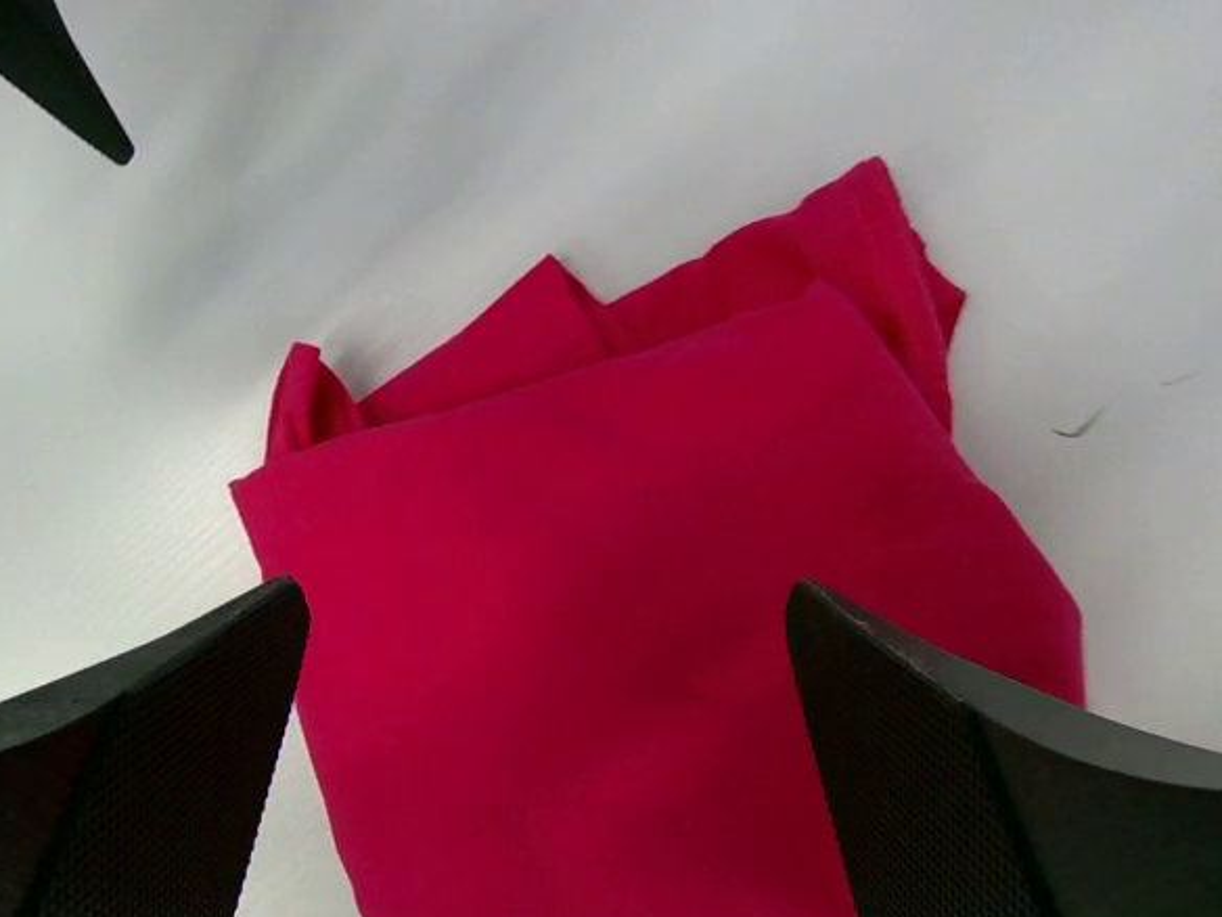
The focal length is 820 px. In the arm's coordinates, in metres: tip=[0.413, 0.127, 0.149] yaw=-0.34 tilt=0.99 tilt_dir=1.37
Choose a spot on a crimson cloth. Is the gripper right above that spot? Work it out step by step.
Crimson cloth: pixel (549, 543)
Where the gripper would land: (614, 594)
Offset right in the image ~ -0.019 m
Offset up in the image ~ 0.015 m
Image right, in the arm's axes = (cos(yaw), sin(yaw)) = (cos(-0.34), sin(-0.34)) = (0.943, -0.333)
Image up, in the arm's axes = (-sin(yaw), cos(yaw)) = (0.333, 0.943)
Move = offset right * image right + offset up * image up = -0.019 * (0.943, -0.333) + 0.015 * (0.333, 0.943) = (-0.013, 0.020) m
Goal = tip + move = (0.413, 0.127) + (-0.013, 0.020) = (0.400, 0.147) m
Length of the move = sqrt((-0.013)**2 + 0.020**2) = 0.024 m
Lined up (within 0.02 m)? 0.024 >= 0.02, so no
